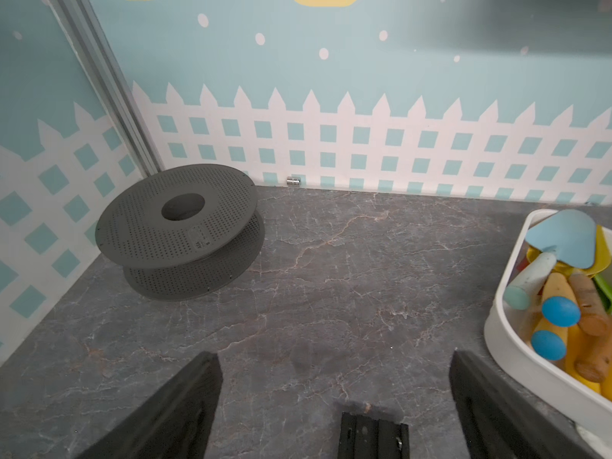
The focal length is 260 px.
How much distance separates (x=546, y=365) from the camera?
20.5 cm

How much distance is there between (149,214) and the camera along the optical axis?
0.358m

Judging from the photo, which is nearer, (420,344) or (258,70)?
(420,344)

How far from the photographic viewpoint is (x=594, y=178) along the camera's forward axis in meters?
0.434

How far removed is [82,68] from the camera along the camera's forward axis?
420 mm

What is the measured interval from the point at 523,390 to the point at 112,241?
47.7cm

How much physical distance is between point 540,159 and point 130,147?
0.758 meters

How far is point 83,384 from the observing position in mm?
286

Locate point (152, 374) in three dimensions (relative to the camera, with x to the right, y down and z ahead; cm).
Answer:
(-15.7, 14.0, 28.7)

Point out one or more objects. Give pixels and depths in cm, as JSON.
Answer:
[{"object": "light blue shovel", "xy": [563, 238], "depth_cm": 30.6}]

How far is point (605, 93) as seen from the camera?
348mm

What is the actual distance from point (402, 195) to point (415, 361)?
0.931ft

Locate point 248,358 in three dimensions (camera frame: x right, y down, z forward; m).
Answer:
(-0.061, 0.131, 0.290)

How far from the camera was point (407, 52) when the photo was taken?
362mm

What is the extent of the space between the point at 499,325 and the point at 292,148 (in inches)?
16.00

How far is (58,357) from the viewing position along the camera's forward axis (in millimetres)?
307

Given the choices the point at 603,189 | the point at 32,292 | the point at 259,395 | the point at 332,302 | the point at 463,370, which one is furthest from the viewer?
the point at 603,189

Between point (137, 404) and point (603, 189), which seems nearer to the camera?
point (137, 404)
